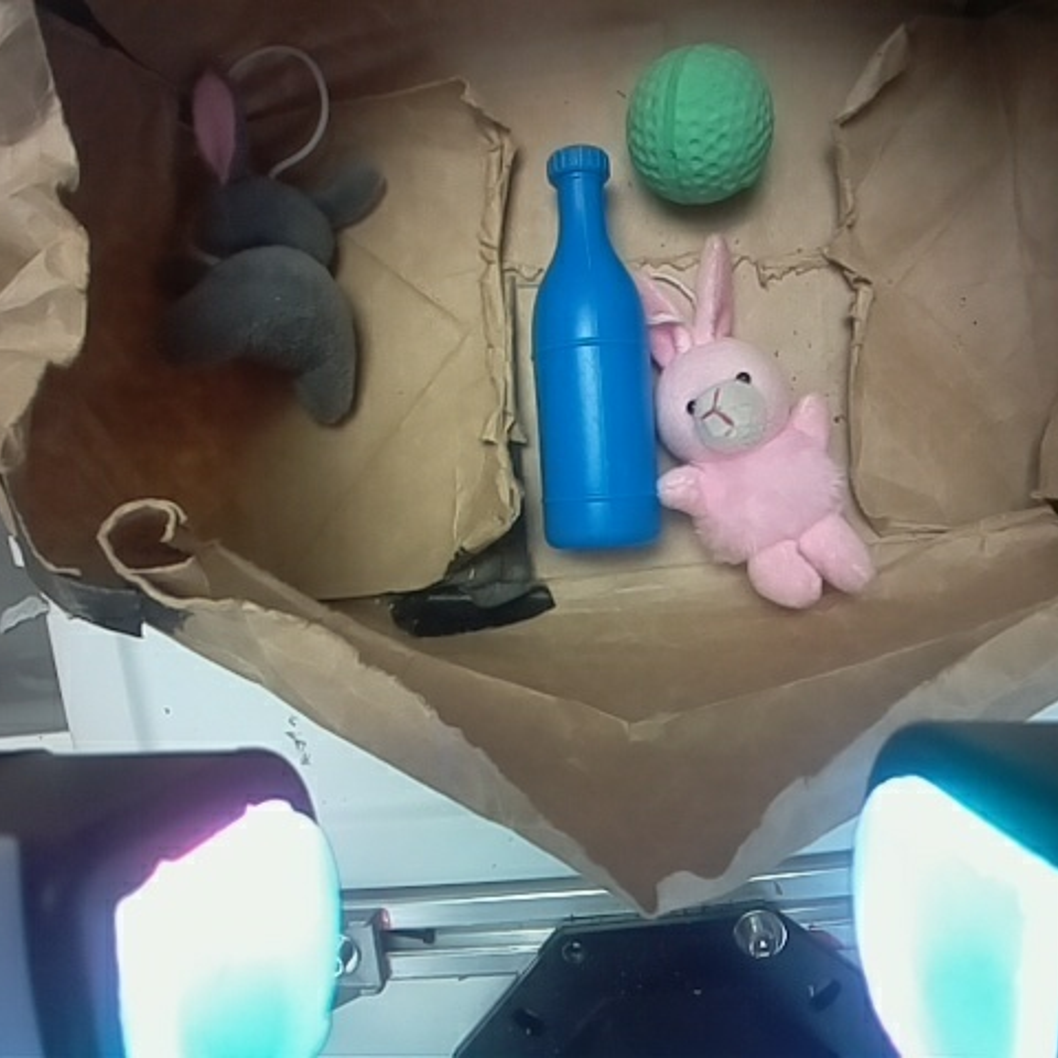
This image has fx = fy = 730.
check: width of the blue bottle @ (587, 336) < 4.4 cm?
Yes
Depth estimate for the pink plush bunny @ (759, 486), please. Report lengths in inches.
8.0
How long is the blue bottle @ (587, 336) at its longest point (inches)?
4.6
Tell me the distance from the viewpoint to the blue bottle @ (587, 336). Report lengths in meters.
0.202
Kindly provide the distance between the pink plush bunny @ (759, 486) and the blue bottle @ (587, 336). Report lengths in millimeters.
63
